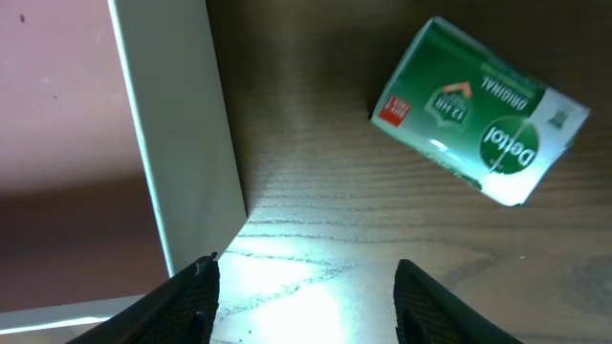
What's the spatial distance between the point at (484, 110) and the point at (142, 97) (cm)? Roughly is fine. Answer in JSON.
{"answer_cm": 14}
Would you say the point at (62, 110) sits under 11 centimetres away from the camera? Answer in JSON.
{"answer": false}
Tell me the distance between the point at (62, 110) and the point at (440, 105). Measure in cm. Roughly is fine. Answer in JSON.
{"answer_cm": 21}
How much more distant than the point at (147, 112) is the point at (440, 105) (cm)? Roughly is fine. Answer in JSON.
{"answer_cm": 4}
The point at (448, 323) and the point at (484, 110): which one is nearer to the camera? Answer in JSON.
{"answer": "point at (448, 323)"}
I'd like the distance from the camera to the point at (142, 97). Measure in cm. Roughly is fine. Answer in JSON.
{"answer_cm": 10}
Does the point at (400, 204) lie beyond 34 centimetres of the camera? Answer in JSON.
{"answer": false}
